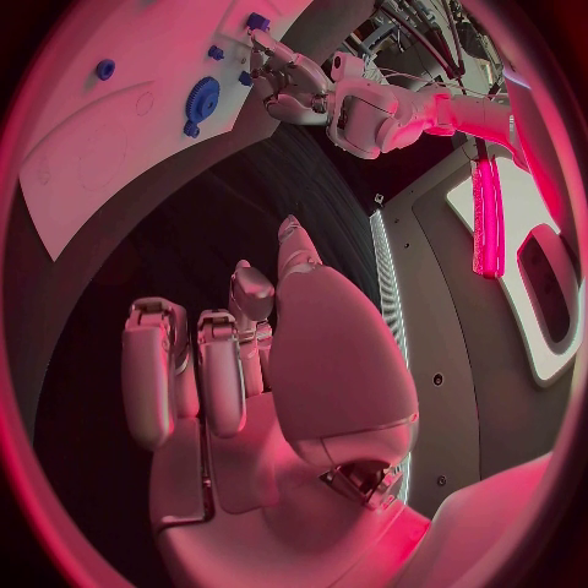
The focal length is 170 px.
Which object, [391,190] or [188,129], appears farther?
[391,190]

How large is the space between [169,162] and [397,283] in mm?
2144

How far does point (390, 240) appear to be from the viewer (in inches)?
83.66

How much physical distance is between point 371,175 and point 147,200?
3093mm

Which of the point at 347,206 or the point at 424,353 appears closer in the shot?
the point at 424,353

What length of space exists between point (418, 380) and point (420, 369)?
0.275 feet

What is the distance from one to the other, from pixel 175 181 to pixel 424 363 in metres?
1.82

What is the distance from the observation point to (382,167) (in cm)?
220.8

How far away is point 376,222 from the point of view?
100.41 inches

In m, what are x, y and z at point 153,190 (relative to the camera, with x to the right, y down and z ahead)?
(-0.252, -0.154, 0.225)

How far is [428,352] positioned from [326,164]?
7.374ft

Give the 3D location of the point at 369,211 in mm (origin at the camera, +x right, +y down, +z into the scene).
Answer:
(1521, -1245, 2776)

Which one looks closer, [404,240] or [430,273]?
[430,273]

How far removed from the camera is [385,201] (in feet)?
8.44

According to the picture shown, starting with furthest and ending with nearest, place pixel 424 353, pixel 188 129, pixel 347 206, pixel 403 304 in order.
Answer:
pixel 347 206
pixel 403 304
pixel 424 353
pixel 188 129

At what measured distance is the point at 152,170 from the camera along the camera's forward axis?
190 mm

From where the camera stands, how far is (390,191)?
242.5cm

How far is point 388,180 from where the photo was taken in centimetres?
231.1

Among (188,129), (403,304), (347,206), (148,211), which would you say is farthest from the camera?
(347,206)

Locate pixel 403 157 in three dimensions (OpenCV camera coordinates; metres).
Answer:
(1.884, -1.791, 1.983)

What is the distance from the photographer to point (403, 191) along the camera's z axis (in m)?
2.26

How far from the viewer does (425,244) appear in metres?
1.59

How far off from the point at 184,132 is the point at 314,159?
2071 mm
